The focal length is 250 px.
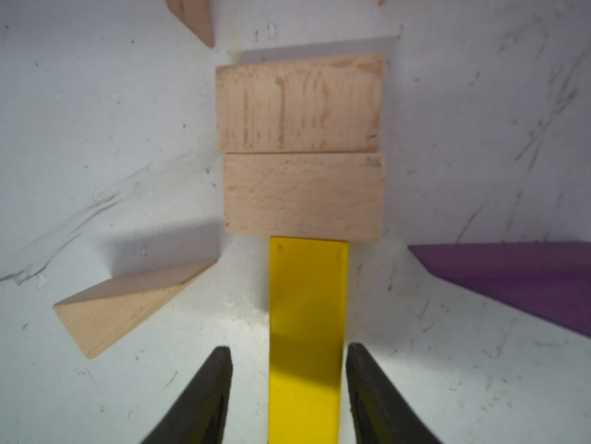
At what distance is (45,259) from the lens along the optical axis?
0.452 ft

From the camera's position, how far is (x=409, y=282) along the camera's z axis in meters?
0.104

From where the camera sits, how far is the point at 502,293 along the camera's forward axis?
7.1 centimetres

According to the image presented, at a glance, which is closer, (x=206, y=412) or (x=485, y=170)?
(x=206, y=412)

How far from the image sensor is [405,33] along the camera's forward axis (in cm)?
9.1

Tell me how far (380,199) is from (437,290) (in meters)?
0.046

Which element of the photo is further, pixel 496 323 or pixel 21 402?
pixel 21 402

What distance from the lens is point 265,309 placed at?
0.117m

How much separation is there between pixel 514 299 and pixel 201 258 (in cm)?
11.6

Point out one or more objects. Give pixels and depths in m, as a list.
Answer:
- yellow bar [306,307]: 0.098 m
- purple wedge [550,284]: 0.070 m
- wood wedge [128,303]: 0.096 m

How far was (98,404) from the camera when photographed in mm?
146

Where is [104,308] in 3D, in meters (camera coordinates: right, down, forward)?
(-0.078, 0.033, 0.098)

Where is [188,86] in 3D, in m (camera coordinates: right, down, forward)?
(-0.047, -0.056, 0.107)

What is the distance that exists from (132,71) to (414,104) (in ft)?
0.405

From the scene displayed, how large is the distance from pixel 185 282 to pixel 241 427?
3.38 inches

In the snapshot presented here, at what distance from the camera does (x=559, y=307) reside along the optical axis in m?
0.069

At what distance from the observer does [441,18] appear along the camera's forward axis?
0.089 meters
